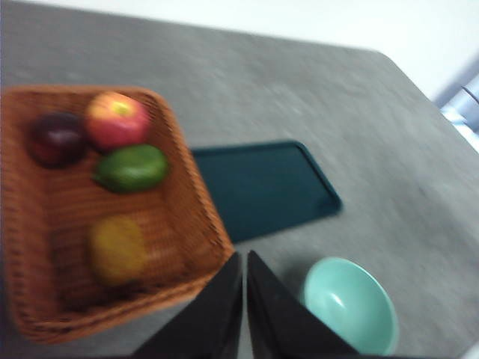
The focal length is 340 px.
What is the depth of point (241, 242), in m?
0.450
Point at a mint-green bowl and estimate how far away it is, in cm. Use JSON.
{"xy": [341, 293], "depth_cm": 44.2}
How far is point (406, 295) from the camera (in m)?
0.506
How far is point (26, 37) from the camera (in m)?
0.535
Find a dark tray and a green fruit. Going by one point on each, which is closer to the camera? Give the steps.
Dark tray: at (268, 187), depth ~ 53.0 cm
Green fruit: at (133, 168), depth ~ 38.6 cm
Compare the depths: 38.6 < 53.0
Answer: green fruit
